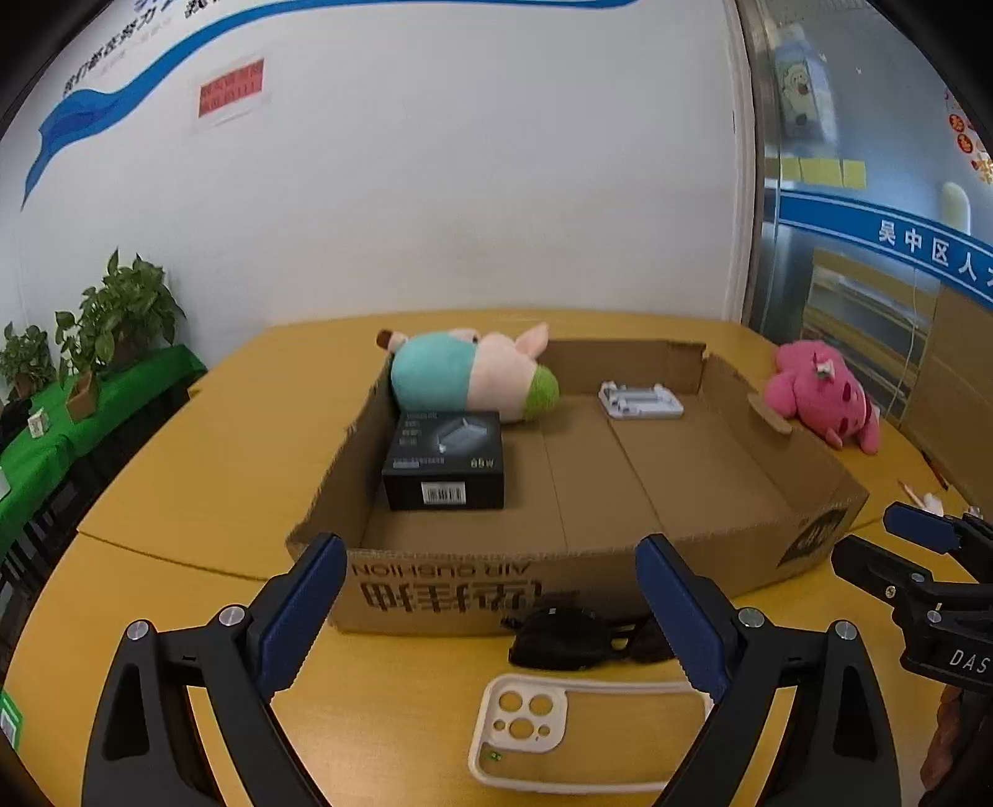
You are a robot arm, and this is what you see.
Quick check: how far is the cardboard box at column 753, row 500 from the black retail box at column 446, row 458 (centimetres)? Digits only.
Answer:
31.2
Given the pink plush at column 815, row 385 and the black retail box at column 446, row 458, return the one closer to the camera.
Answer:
black retail box
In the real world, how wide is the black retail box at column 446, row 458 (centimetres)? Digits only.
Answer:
9.8
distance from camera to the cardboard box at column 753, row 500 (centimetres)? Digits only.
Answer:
32.3
